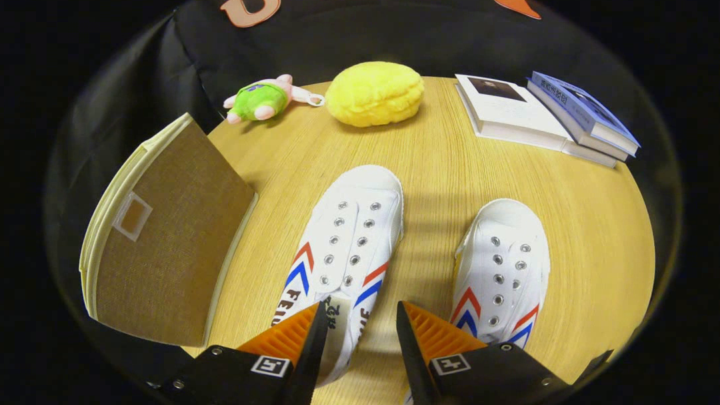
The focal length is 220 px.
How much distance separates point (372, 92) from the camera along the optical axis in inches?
10.62

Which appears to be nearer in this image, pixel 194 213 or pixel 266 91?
pixel 194 213

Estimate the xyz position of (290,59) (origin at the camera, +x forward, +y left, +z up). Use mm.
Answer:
(626, 262, 627)

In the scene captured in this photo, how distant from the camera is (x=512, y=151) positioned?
0.261m

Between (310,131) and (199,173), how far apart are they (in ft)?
0.818

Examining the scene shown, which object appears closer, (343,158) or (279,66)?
(343,158)

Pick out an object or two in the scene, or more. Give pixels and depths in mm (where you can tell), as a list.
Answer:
- yellow toy [374, 93]: 270 mm
- books [550, 116]
- storage box [170, 235]
- worktop [436, 169]: 270 mm
- small green toy [263, 99]: 404 mm

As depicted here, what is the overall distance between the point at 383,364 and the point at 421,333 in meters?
0.099

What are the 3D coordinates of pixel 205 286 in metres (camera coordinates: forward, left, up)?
(0.194, 0.185, -0.110)

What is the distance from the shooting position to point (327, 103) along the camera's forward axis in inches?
12.84

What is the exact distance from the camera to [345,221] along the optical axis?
18.2 centimetres

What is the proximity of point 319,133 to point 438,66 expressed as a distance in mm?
474

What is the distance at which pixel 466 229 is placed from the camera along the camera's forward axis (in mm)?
209

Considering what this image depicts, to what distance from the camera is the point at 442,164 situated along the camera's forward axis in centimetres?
27.4

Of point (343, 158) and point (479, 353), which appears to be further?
point (343, 158)

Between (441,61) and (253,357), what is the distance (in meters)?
0.769

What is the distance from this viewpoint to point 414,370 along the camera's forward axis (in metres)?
0.066

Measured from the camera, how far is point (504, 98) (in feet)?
0.992
